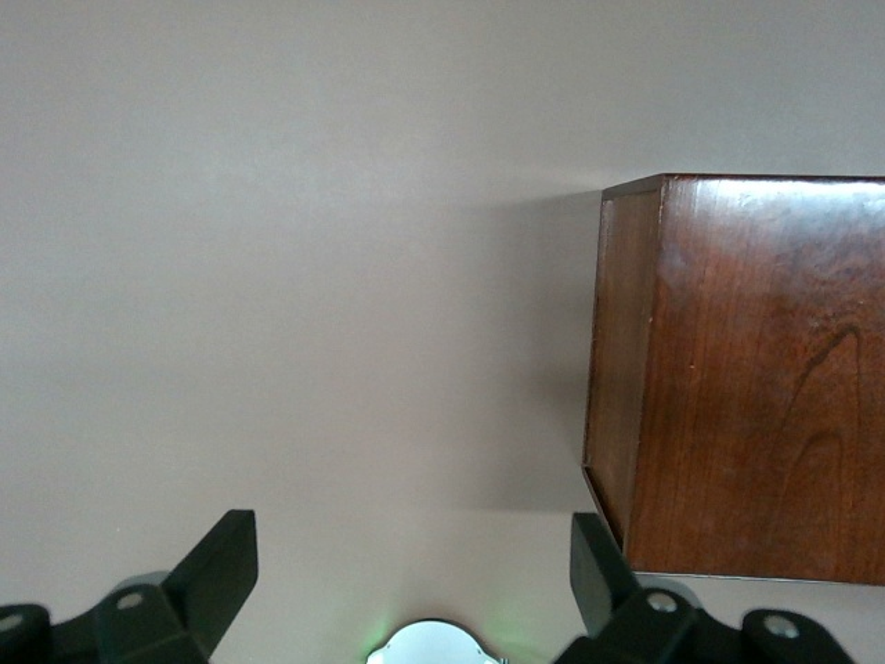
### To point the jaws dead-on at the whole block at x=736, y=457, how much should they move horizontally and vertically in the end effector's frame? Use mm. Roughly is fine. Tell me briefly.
Go 254 millimetres to the right and 63 millimetres down.

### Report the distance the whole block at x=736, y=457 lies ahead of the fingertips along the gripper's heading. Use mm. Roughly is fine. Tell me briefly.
Still 280 millimetres.

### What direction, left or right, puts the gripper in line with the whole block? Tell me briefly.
Right for the whole block.

